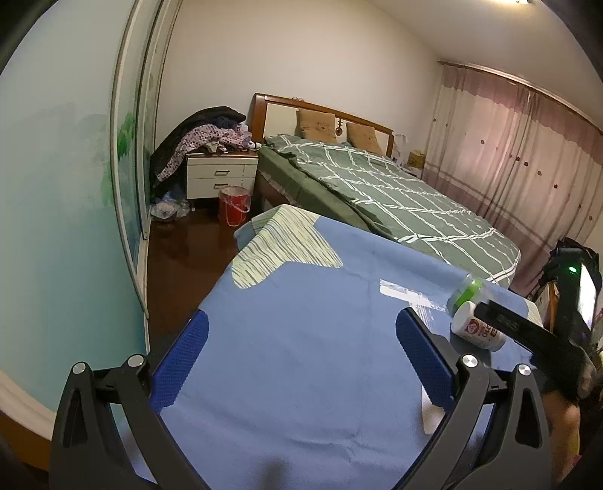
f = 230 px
distance camera to pixel [225, 127] = 1.6 m.
pixel [294, 127] camera depth = 2.1 m.
pixel [369, 170]–pixel [225, 127] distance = 1.3 m.
pixel [369, 170] vs pixel [384, 188] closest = Pixel [384, 188].
